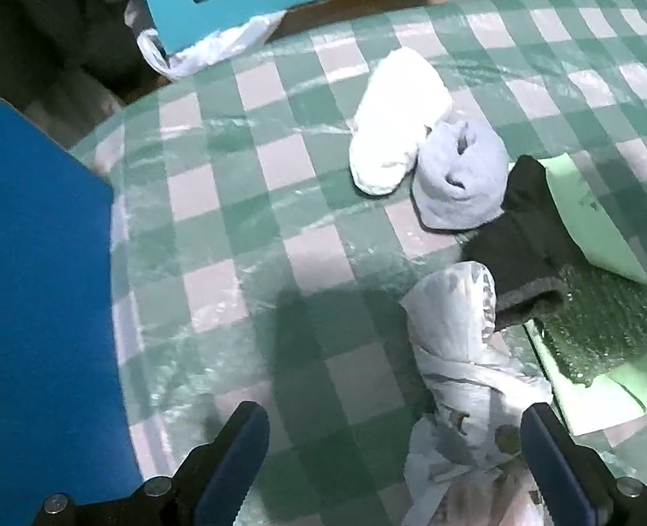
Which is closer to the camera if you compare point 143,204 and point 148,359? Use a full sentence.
Point 143,204 and point 148,359 differ in depth, and the closer of them is point 148,359.

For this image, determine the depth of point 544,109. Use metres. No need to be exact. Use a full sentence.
Point 544,109 sits 0.23 metres from the camera.

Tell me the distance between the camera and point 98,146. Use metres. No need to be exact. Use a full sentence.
From the look of it, point 98,146 is 0.26 metres from the camera.

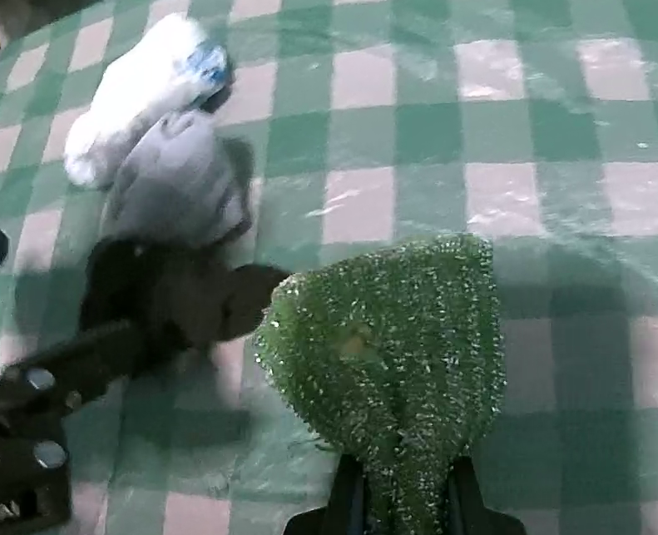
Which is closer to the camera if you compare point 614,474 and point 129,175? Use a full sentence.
Point 614,474 and point 129,175 differ in depth, and the closer of them is point 614,474.

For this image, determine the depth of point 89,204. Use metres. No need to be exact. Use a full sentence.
Point 89,204 sits 0.25 metres from the camera.

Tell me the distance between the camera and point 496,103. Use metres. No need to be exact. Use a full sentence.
From the look of it, point 496,103 is 0.21 metres from the camera.

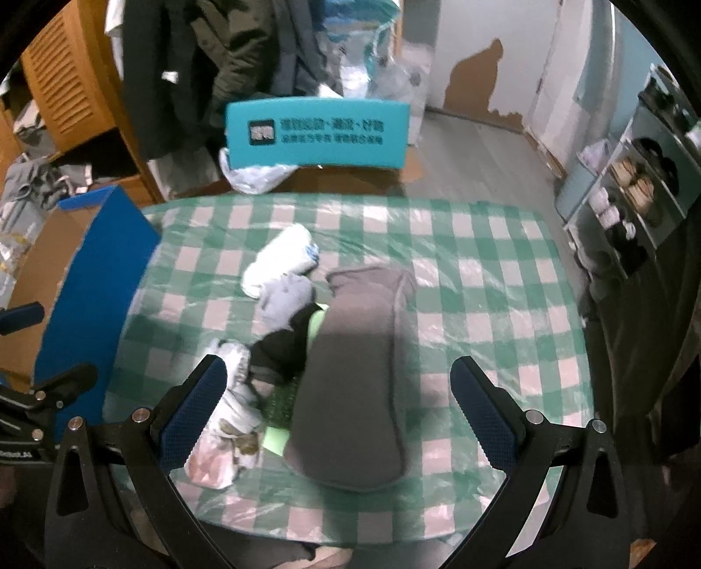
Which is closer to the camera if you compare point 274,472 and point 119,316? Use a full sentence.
Point 274,472 and point 119,316 differ in depth, and the closer of them is point 274,472.

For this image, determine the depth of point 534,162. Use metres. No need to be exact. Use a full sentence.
Point 534,162 sits 1.10 metres from the camera.

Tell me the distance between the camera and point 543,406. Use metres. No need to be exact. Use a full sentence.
From the look of it, point 543,406 is 0.21 metres from the camera.

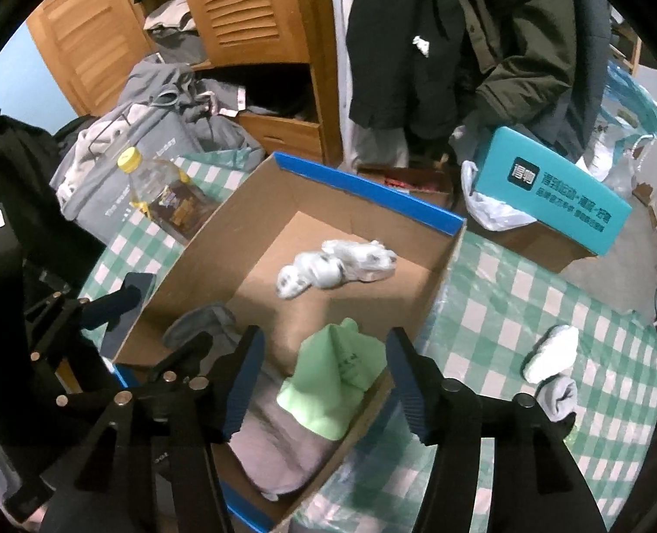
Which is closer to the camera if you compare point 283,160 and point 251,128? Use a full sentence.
Point 283,160 and point 251,128 differ in depth, and the closer of them is point 283,160.

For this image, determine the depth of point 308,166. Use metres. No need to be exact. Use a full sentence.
Point 308,166 sits 0.27 metres from the camera.

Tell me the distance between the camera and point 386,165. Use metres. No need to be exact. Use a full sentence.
From the look of it, point 386,165 is 0.75 metres from the camera.

